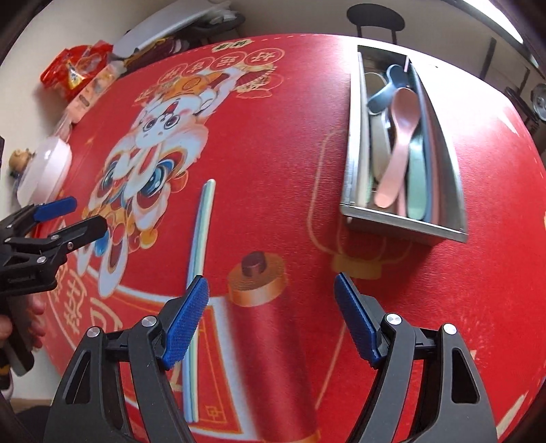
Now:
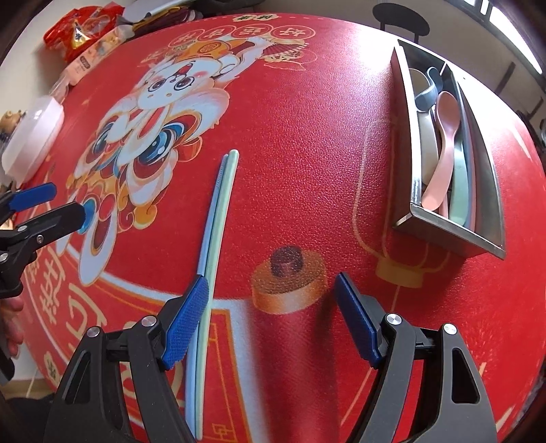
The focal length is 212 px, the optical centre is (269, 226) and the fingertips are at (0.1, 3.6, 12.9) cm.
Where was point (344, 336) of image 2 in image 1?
[306, 324]
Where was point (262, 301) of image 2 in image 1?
[237, 296]
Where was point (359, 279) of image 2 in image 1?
[315, 274]
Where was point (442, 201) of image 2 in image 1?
[397, 195]
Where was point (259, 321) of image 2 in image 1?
[235, 313]
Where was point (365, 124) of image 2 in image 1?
[322, 138]
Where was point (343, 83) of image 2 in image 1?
[304, 101]
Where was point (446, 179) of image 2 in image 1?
[398, 174]
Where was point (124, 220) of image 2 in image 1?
[133, 243]
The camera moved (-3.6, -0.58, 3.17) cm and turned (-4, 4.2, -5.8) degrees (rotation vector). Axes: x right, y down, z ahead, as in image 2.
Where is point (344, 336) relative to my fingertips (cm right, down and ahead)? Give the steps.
Same point in image 1: (306, 324)
Lens distortion: too large to triangulate
Estimated depth ≈ 11.0 cm
Right of the camera ≈ 4.6 cm
Down from the camera ≈ 6.7 cm
Offset = (right, down, depth) − fingertips = (4.6, 6.7, 11.0) − (0.1, 3.6, 12.9) = (4.5, 3.1, -1.9) cm
Between the fingers? no
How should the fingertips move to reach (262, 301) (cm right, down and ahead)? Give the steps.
Same point in image 1: (237, 296)
Lens distortion: small
Without the rotation = (237, 296) rotated by (4, -4.2, 5.8) degrees = (216, 277)
Disparity in x = 216 − 262 = -46 px
Pixels from centre = 216 − 269 = -53 px
Depth = (focal length × move right − pixels from centre × move ahead) ÷ disparity = (212 × (-3.6) − (-53) × 3.17) ÷ (-46) = (-763.2 − (-168.01)) ÷ (-46) = -595.19 ÷ (-46) = 12.9 cm
Right of the camera ≈ -0.4 cm
Down from the camera ≈ 4.8 cm
Offset = (right, down, depth) − fingertips = (-0.4, 4.8, 12.9) − (0.1, 3.6, 12.9) = (-0.5, 1.2, 0.0) cm
Between the fingers? maybe
